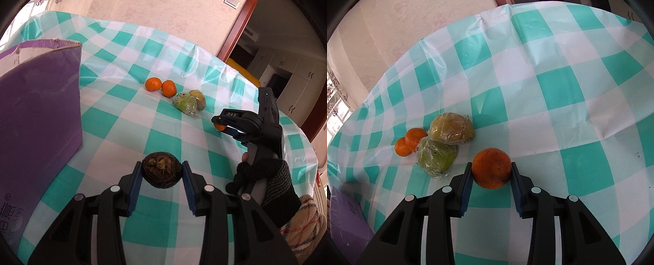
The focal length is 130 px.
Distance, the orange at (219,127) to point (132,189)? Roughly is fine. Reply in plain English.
10in
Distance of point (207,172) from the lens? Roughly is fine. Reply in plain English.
Roughly 7in.
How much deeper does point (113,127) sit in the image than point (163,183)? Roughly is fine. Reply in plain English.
My estimate is 3in.
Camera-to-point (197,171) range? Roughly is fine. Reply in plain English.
Its depth is about 7in.
